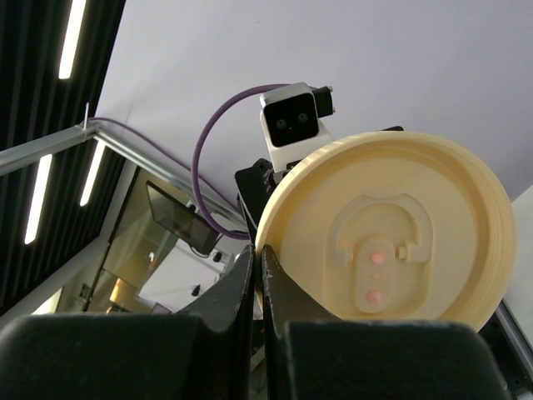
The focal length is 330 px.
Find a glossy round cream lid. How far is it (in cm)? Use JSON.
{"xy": [391, 224], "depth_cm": 16.0}
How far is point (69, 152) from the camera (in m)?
2.728
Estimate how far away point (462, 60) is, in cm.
62.8
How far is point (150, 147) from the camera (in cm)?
86.1
